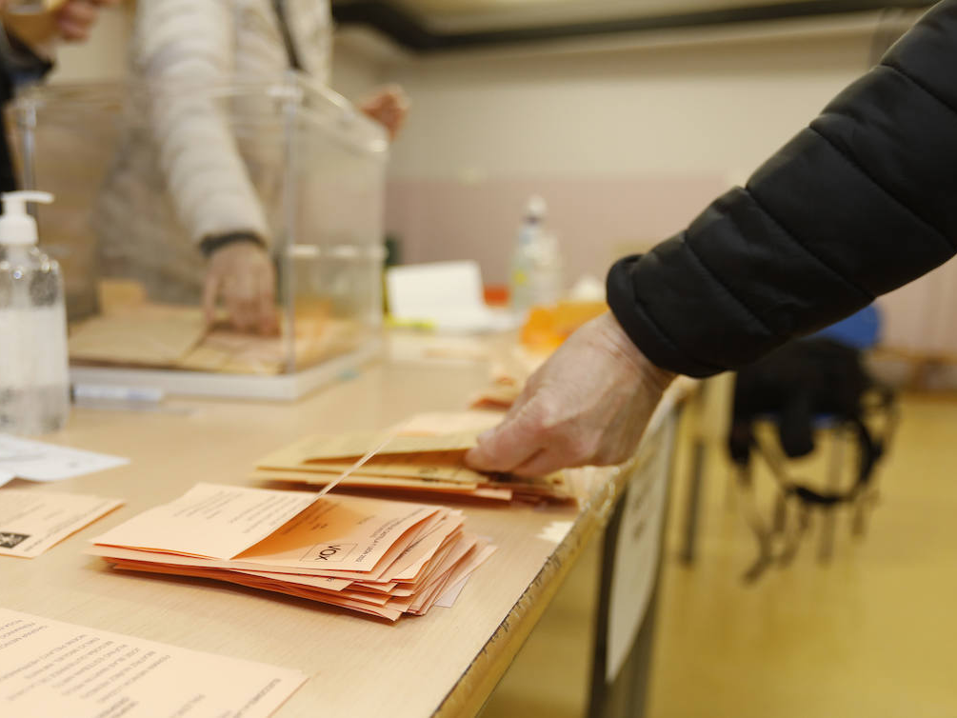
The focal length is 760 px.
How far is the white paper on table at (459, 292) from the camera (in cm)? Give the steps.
Endpoints: (394, 321), (513, 315)
Physical size ≈ 31.8 cm
Size in the image = √((513 − 394)² + (321 − 315)²) = 119 px
Depth = focal length × physical size / size in the image = 760 × 31.8 / 119 = 203.1 cm
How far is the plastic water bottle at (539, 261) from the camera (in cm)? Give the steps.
Endpoints: (535, 195), (535, 307)
Physical size ≈ 30.9 cm
Size in the image = 307 − 195 = 112 px
Depth = focal length × physical size / size in the image = 760 × 30.9 / 112 = 209.7 cm
